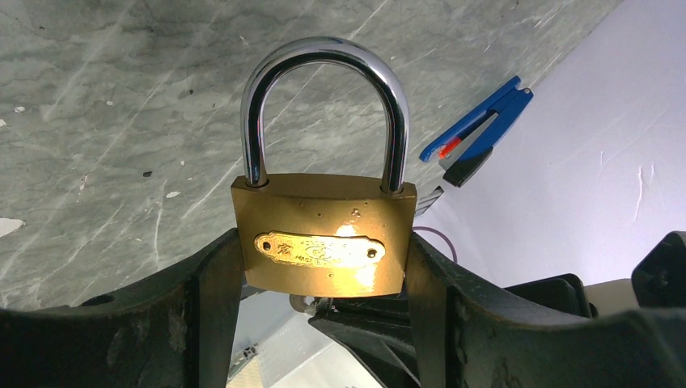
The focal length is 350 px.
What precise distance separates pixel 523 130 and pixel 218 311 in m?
0.619

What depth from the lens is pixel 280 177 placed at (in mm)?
131

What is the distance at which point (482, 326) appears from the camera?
0.065 metres

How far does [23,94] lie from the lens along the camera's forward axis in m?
0.125

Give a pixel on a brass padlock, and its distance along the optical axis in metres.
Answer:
(323,234), 0.125 metres

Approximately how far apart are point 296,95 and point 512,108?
1.039 feet

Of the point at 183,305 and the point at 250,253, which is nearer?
the point at 183,305

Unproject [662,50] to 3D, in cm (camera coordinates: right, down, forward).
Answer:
(43.0, -19.6, 46.6)

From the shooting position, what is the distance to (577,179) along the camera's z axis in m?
0.555

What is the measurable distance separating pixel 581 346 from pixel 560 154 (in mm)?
621

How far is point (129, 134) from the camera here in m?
0.165

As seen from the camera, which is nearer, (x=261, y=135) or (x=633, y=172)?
(x=261, y=135)

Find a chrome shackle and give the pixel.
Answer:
(323, 56)

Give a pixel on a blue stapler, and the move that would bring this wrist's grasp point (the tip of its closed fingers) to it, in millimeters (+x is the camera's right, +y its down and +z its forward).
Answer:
(477,129), offset (174, -100, 283)

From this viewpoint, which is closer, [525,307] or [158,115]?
[525,307]

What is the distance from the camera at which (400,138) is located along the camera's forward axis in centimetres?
11.3

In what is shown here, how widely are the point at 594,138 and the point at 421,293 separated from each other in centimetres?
56.7

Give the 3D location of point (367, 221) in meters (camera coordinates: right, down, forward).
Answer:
(0.009, 0.009, 0.124)

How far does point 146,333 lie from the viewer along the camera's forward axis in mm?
67

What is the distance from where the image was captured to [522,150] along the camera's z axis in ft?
1.979
